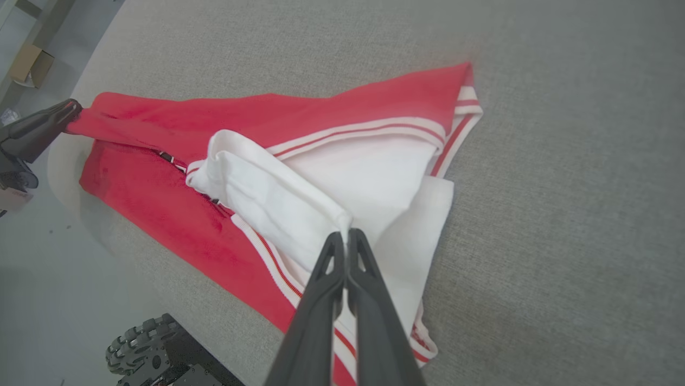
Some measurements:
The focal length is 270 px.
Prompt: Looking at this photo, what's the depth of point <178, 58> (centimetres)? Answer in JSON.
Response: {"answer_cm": 28.9}

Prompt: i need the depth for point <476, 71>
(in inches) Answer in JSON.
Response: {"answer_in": 6.4}

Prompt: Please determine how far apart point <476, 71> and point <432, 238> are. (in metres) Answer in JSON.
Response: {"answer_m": 0.108}

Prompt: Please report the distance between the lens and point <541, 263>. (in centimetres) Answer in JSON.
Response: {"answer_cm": 12.8}

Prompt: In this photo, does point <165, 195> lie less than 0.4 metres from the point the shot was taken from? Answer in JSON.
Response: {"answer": true}

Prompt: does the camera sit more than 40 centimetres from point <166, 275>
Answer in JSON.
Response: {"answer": false}

